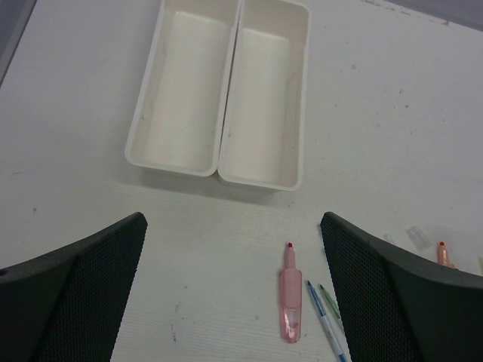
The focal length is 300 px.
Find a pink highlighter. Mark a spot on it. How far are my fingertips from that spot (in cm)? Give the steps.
Where the fingertips would meet: pixel (229, 231), depth: about 14.8 cm
Pink highlighter: pixel (290, 275), depth: about 35.9 cm
Forward = object depth - fingertip depth = 35.9 - 14.8 = 21.1 cm
Right of the fingertips: about 6.3 cm
Down from the fingertips: about 8.8 cm
Straight-line distance = sqrt(forward^2 + right^2 + down^2) = sqrt(21.1^2 + 6.3^2 + 8.8^2) = 23.7 cm
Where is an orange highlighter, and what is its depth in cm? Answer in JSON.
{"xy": [443, 256], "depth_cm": 42.0}
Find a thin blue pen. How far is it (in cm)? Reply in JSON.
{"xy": [322, 314], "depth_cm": 36.3}
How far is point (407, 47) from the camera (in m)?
0.511
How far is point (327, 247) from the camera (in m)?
0.141
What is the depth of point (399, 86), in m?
0.486
